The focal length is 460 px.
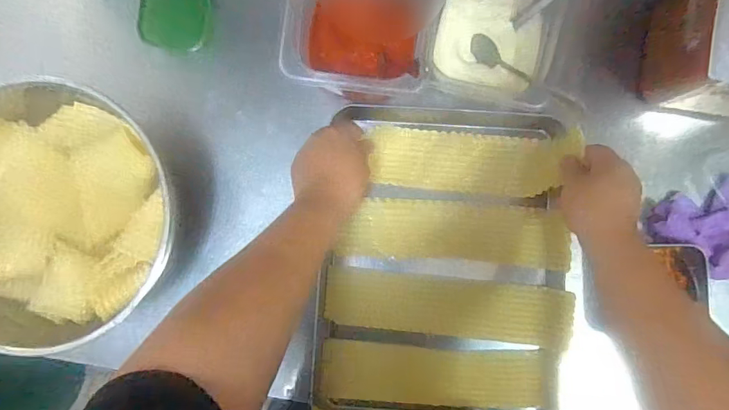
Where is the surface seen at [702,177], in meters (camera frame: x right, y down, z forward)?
(0.435, -0.035, 0.597)

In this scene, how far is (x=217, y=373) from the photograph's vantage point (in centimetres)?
32.2

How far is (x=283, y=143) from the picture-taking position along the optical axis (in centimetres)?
62.5

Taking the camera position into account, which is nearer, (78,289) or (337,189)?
(337,189)

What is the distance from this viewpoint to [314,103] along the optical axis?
62.6 centimetres

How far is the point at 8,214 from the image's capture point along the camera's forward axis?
583 mm

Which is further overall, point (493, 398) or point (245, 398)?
point (493, 398)

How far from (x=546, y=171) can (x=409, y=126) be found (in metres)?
0.183

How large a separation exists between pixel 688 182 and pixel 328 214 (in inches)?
18.78

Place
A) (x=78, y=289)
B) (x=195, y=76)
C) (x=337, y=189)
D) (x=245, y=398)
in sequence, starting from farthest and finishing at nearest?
1. (x=195, y=76)
2. (x=78, y=289)
3. (x=337, y=189)
4. (x=245, y=398)

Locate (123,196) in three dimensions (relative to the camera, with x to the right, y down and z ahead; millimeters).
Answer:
(-298, -11, 574)

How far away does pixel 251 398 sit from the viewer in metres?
0.345

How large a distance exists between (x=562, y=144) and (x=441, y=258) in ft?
0.683

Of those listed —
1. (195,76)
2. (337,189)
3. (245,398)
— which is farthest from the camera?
(195,76)

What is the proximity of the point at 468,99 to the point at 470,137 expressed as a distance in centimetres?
4.9

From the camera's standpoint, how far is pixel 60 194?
1.905ft

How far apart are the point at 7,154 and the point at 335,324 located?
46.2 cm

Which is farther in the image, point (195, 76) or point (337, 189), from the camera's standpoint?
point (195, 76)

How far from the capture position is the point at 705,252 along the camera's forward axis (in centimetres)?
56.9

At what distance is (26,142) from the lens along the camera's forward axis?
57.8 centimetres

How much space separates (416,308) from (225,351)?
1.070 feet

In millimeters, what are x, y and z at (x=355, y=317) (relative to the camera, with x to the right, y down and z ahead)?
(-12, 144, 595)

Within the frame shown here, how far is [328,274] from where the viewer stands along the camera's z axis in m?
0.595
